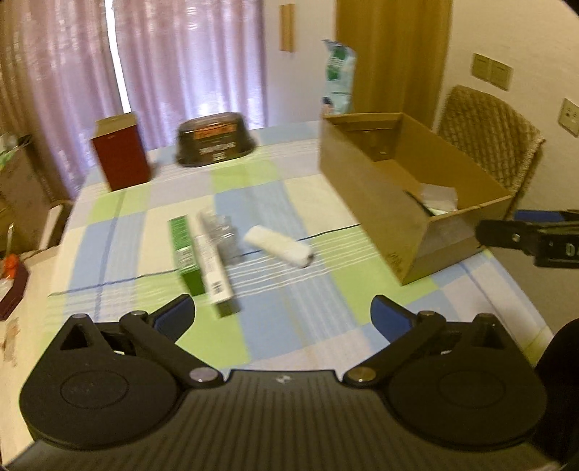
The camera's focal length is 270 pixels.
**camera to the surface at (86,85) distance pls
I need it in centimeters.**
101.3

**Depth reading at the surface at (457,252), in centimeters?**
35.7

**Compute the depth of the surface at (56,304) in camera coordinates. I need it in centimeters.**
32.5

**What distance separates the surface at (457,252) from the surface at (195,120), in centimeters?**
62.8

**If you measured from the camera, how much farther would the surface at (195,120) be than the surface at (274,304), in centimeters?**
25.4

